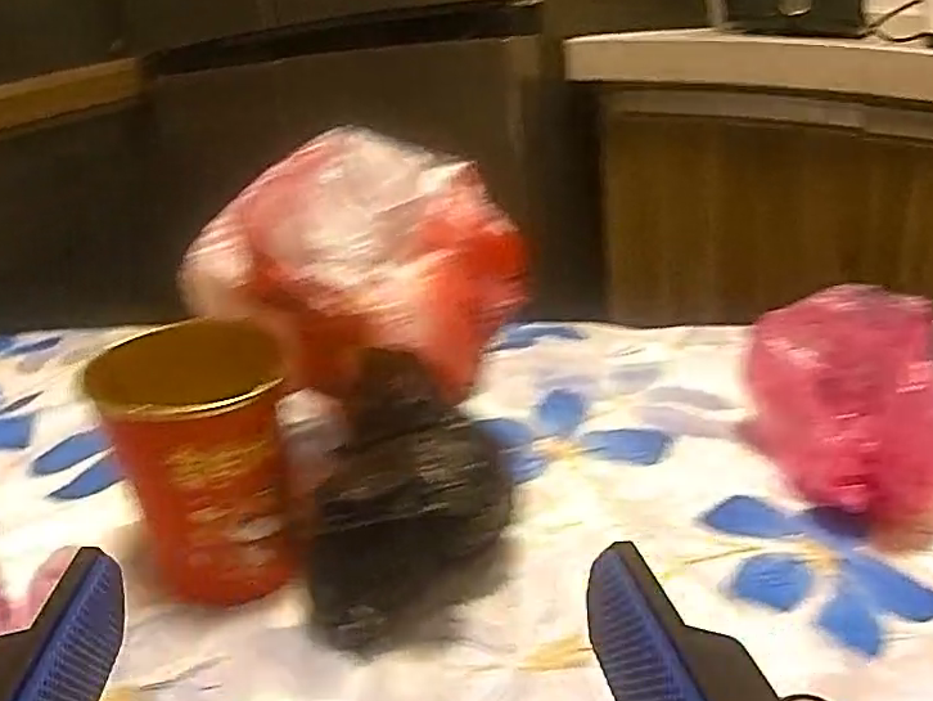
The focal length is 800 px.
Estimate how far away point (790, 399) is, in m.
0.289
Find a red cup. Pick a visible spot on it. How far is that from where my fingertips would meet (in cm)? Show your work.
Where the fingertips would meet: at (358, 583), depth ≈ 12.9 cm
Red cup: at (203, 476), depth ≈ 23.5 cm
Ahead = object depth − fingertip depth = 23.5 − 12.9 = 10.6 cm
Right of the fingertips ≈ -4.6 cm
Down from the fingertips ≈ -0.3 cm
Total distance = √(ahead² + right² + down²) = √(10.6² + (-4.6)² + (-0.3)²) = 11.6 cm
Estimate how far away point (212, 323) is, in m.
0.271
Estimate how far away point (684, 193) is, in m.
0.829
